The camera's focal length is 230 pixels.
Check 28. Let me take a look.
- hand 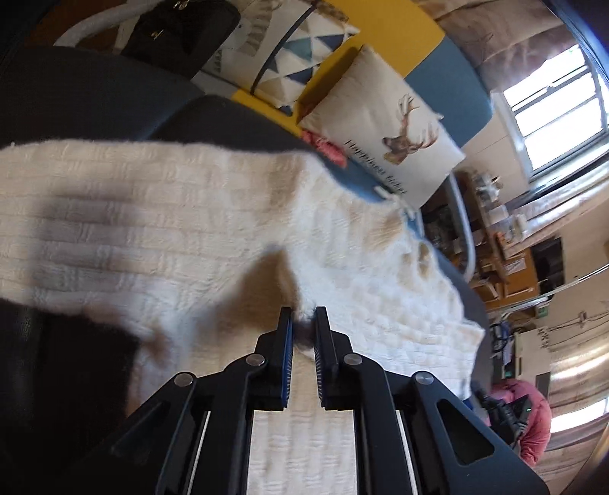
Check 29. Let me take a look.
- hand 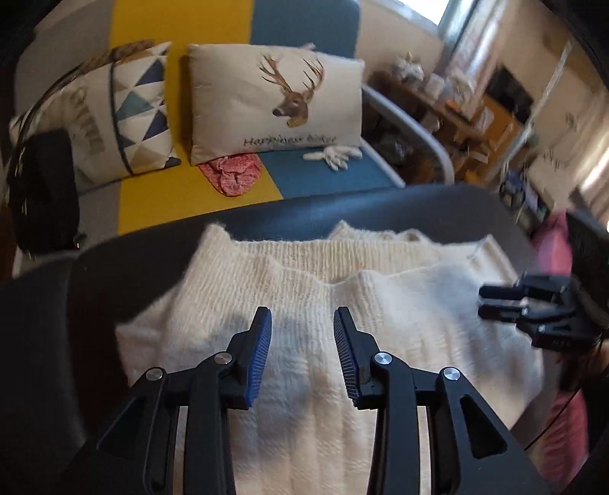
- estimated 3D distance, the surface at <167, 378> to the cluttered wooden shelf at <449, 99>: 1.394 metres
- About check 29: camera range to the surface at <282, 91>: 0.449 metres
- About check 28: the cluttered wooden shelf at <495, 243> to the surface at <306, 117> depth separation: 0.308 metres
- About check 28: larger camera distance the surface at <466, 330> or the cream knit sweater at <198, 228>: the surface at <466, 330>
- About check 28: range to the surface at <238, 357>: 0.123 metres
